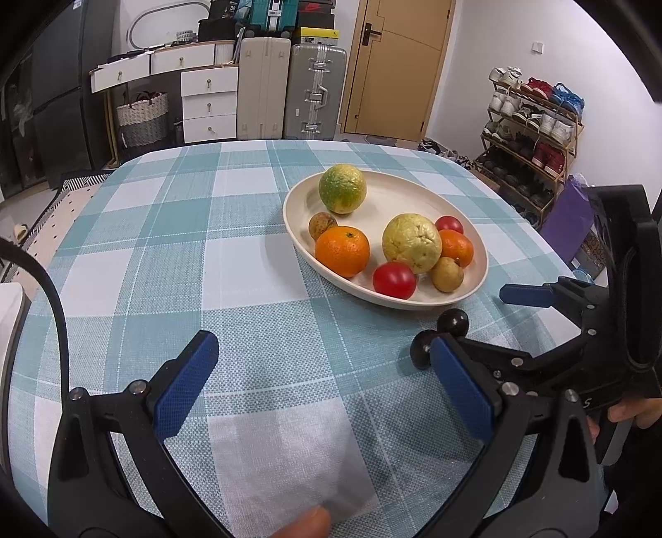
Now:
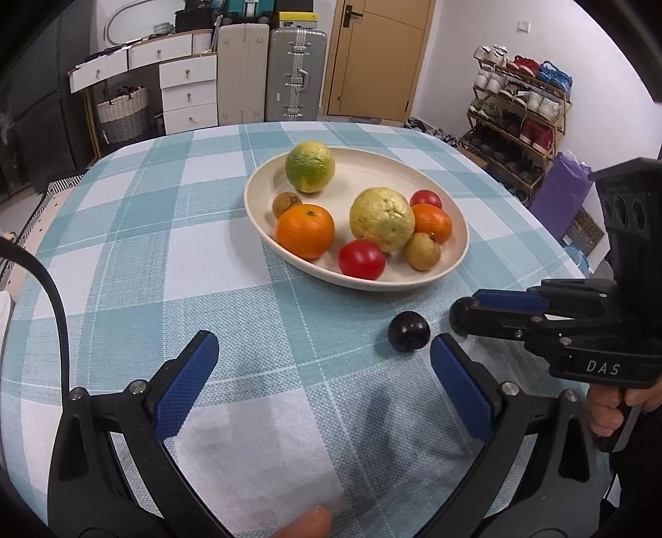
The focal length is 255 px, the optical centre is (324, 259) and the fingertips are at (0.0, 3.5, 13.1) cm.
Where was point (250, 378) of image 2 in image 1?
[291, 388]
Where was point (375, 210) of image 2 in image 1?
[409, 236]
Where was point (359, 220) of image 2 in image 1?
[393, 244]
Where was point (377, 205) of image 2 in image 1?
[410, 231]
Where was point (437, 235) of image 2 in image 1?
[461, 260]
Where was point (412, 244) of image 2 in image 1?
[439, 267]
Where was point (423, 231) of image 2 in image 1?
[448, 256]
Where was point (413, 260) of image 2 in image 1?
[439, 282]
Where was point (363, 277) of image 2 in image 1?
[396, 296]
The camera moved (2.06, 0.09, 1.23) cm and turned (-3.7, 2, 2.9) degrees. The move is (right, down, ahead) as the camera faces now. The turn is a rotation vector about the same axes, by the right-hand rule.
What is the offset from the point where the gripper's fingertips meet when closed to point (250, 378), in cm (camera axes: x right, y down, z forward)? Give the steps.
Match in image 1: (291, 388)
Lens distortion: too large to triangulate
Depth by eye ~ 12.8 cm
Right of the camera ~ -4.1 cm
Down from the camera ~ 6.7 cm
Offset = (right, down, depth) - fingertips = (-4.1, 6.7, 12.8) - (0.0, 3.5, 13.1) = (-4.1, 3.2, -0.3) cm
Between the fingers? no
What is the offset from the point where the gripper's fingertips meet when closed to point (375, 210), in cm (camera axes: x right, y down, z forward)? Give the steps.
Match in image 1: (409, 236)
Lens distortion: too large to triangulate
Depth by eye ~ 17.2 cm
Right of the camera ~ 3.6 cm
Down from the camera ~ -3.4 cm
Offset = (right, down, depth) - fingertips = (3.6, -3.4, 17.2) - (0.0, 3.5, 13.1) = (3.6, -6.9, 4.1) cm
Between the fingers? no
